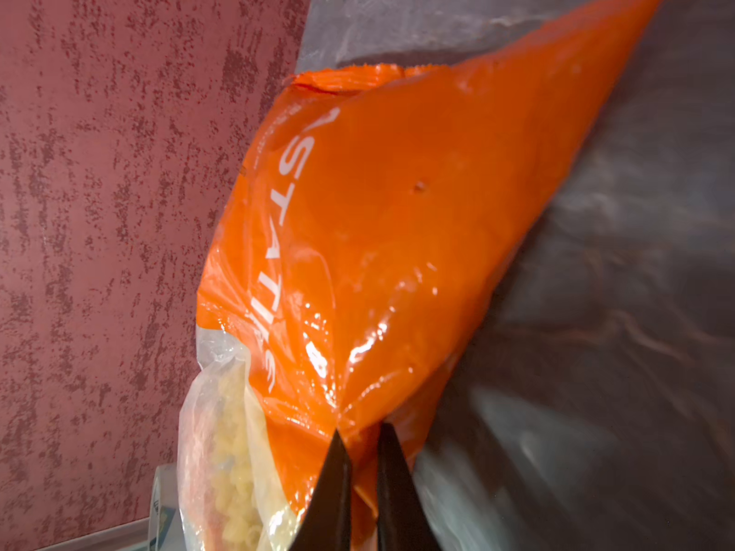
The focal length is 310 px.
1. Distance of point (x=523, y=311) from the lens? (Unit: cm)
About 9.5 cm.
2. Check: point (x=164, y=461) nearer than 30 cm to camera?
No.
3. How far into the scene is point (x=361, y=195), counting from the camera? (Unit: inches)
About 3.5 in.
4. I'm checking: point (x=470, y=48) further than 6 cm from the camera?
Yes.
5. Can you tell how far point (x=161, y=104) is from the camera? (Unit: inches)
About 11.4 in.
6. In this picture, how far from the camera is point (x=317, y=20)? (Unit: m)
About 0.236 m.
